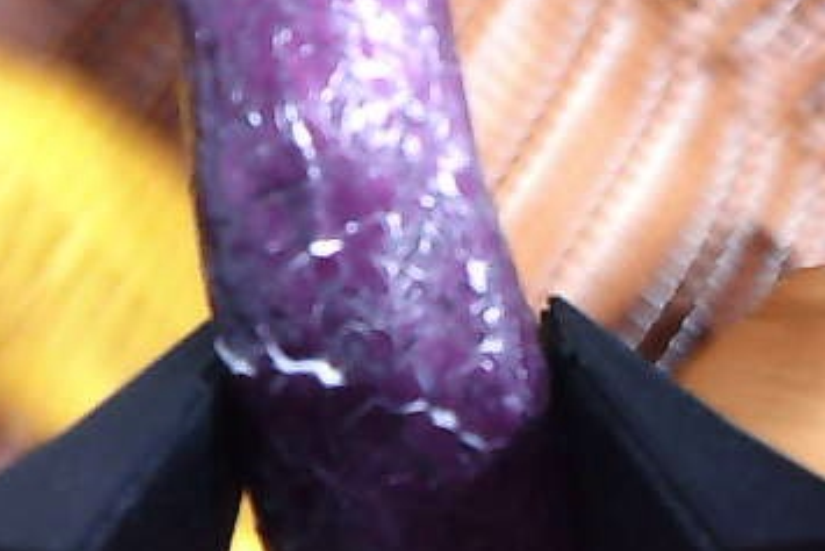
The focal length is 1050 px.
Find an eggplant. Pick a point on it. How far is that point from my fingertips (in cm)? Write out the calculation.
Where the fingertips would meet: pixel (398, 333), depth ≈ 13.3 cm
Eggplant: pixel (372, 315), depth ≈ 10.2 cm
Ahead = object depth - fingertip depth = 10.2 - 13.3 = -3.1 cm
Right of the fingertips ≈ -0.2 cm
Down from the fingertips ≈ -0.8 cm
Total distance = √(ahead² + right² + down²) = √((-3.1)² + (-0.2)² + (-0.8)²) = 3.2 cm
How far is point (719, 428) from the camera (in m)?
0.096
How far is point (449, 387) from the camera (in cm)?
10.3
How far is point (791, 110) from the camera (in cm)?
27.4
